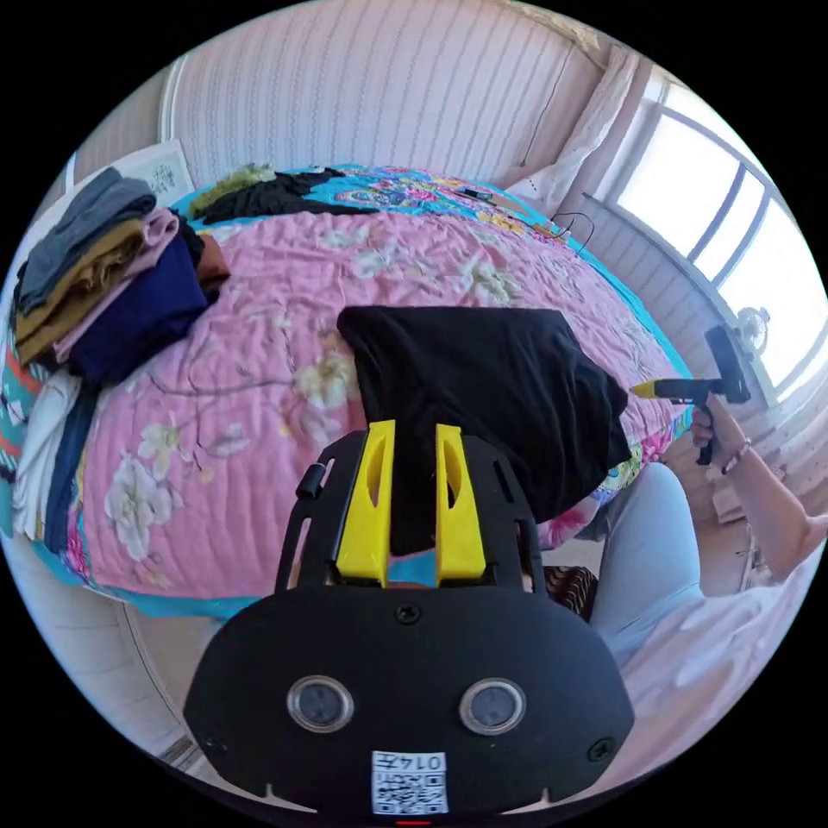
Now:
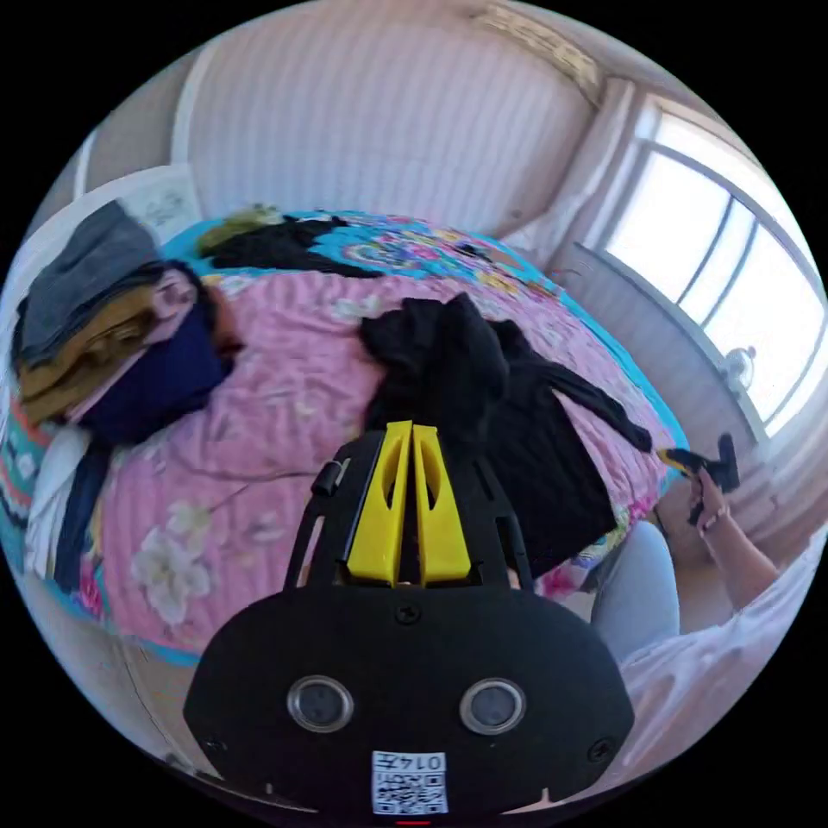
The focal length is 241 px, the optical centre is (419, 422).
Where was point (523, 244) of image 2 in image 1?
[529, 193]
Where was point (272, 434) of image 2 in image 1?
[248, 347]
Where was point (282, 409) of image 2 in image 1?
[261, 324]
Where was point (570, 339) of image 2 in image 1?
[577, 276]
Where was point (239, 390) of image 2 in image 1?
[221, 315]
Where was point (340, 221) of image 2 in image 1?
[335, 172]
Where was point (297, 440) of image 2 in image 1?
[272, 350]
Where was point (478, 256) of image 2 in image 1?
[480, 200]
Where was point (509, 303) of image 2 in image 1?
[512, 239]
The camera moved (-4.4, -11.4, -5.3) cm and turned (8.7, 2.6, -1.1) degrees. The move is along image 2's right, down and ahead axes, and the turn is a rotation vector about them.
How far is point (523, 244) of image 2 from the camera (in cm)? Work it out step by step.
In image 1: (529, 193)
Lens distortion: too large to triangulate
Depth by eye ≈ 222.3 cm
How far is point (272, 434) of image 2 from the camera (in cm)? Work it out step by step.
In image 1: (248, 347)
Lens distortion: too large to triangulate
Depth by eye ≈ 43.6 cm
